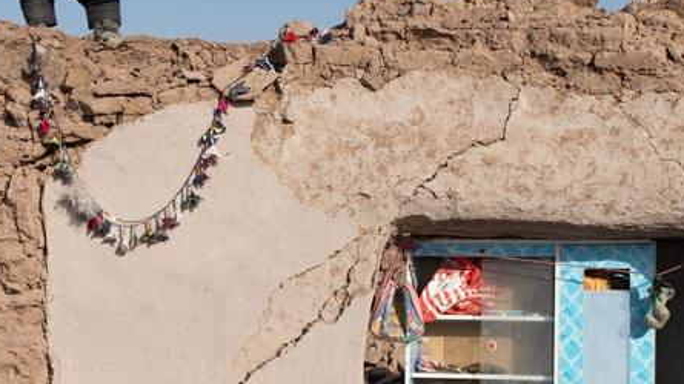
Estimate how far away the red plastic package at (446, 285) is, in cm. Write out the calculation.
Edge pixels: (419, 293), (482, 293)
Actual size: about 24.8 cm
Size in the image = 482 - 419 = 63 px
Focal length: about 1280 px
Distance from the camera = focal length * actual size / size in the image = 1280 * 24.8 / 63 = 503.9 cm
